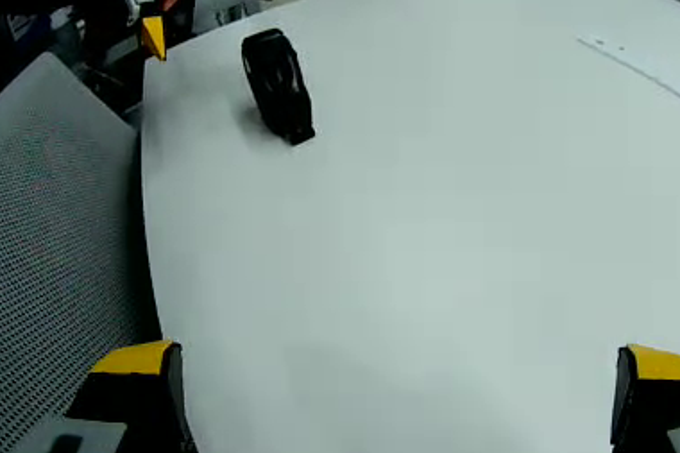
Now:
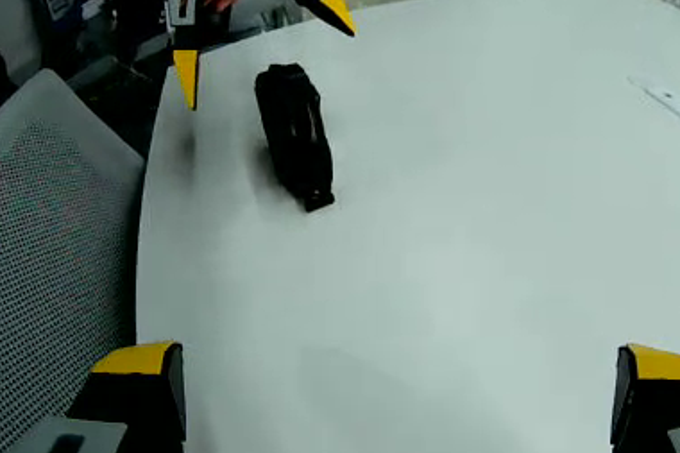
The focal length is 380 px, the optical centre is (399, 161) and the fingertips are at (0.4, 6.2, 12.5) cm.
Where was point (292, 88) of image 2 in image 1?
[273, 47]
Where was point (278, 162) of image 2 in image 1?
[264, 108]
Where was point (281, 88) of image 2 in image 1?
[263, 49]
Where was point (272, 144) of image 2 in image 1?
[258, 94]
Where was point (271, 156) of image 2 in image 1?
[257, 108]
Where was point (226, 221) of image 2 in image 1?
[218, 181]
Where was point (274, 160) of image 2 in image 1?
[260, 108]
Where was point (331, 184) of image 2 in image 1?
[312, 125]
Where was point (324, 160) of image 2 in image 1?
[305, 107]
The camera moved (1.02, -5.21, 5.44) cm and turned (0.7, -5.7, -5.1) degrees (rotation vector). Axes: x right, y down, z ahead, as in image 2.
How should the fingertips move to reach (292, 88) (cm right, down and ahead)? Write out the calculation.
In image 1: (273, 47)
Lens distortion: too large to triangulate
Depth by eye ≈ 27.7 cm
Right of the camera ≈ -8.2 cm
Down from the camera ≈ -5.5 cm
Offset = (right, down, depth) − fingertips = (-8.2, -5.5, 27.7) − (0.4, 6.2, 12.5) = (-8.6, -11.7, 15.2) cm
Is that point where the fingertips would close? no
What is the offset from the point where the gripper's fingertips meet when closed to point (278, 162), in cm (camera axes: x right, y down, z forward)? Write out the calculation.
In image 1: (264, 108)
Lens distortion: small
With the camera's turn undone = (264, 108) rotated by (-0.7, 5.7, 5.1) degrees = (310, 104)
Shift in y = 104 − 162 = -58 px
Pixels from centre = 104 − 161 = -57 px
Depth = (focal length × move down − pixels from centre × move ahead) / shift = (380 × (-5.21) − (-57) × 5.44) / (-58) = (-1979.8 − (-310.08)) / (-58) = -1669.72 / (-58) = 28.8 cm
Right of the camera ≈ -9.6 cm
Down from the camera ≈ 0.1 cm
Offset = (right, down, depth) − fingertips = (-9.6, 0.1, 28.8) − (0.4, 6.2, 12.5) = (-10.0, -6.1, 16.3) cm
Is that point where the fingertips would close? no
